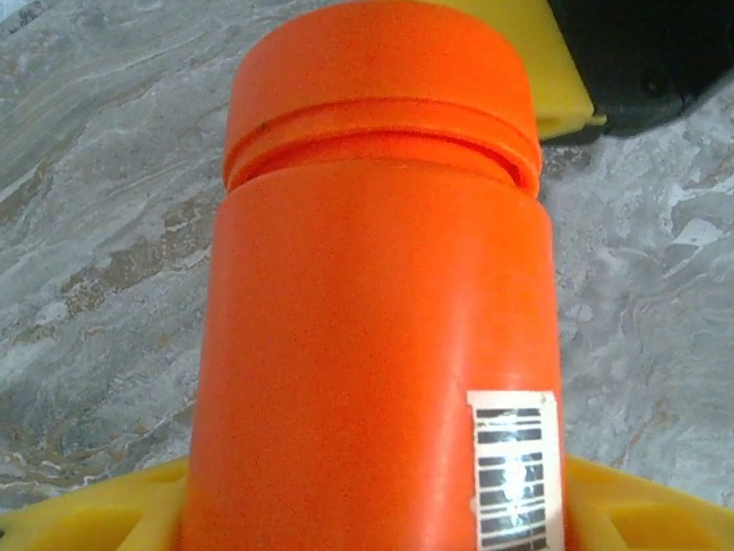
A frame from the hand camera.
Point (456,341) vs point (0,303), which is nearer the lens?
Point (456,341).

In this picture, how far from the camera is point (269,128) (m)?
About 0.071 m.

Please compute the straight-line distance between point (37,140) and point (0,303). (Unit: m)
About 0.120 m.

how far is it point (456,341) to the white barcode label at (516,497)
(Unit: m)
About 0.019 m.

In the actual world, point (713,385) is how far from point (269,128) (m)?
About 0.318 m.

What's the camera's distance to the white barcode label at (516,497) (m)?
About 0.059 m.

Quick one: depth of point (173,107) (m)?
About 0.364 m.

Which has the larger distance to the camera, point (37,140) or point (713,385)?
Point (37,140).

